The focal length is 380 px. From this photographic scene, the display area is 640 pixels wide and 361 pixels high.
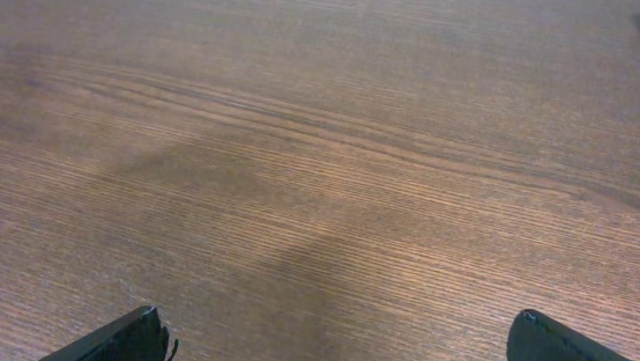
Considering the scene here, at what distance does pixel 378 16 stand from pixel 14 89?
323 millimetres

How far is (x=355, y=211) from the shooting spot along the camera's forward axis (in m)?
0.235

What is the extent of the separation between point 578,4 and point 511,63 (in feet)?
0.461

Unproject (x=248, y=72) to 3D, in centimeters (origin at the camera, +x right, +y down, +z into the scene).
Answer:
(-6.0, -9.1, 32.1)

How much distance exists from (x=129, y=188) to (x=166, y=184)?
24 mm

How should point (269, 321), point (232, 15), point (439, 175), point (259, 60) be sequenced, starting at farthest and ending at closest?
point (232, 15) → point (259, 60) → point (439, 175) → point (269, 321)

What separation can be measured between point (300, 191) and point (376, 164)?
55mm

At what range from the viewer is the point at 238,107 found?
0.296 m

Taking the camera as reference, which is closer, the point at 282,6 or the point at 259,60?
the point at 259,60

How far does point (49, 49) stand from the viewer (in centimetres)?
34.9

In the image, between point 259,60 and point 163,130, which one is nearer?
point 163,130

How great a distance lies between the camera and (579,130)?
0.271 meters

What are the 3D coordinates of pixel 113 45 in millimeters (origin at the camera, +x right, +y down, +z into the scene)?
(-187, -122, 350)

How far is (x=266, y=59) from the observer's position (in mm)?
331

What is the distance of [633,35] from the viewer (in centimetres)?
34.3

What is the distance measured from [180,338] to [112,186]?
118mm

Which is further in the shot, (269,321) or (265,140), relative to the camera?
(265,140)

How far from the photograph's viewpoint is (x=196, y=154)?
0.878ft

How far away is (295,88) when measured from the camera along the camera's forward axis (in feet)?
1.008

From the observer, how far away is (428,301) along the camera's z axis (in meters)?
0.199

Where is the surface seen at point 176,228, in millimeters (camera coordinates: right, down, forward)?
(-87, 29, 231)

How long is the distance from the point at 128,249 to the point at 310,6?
28.7 centimetres

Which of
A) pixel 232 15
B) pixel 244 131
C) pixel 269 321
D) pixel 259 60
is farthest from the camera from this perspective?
pixel 232 15
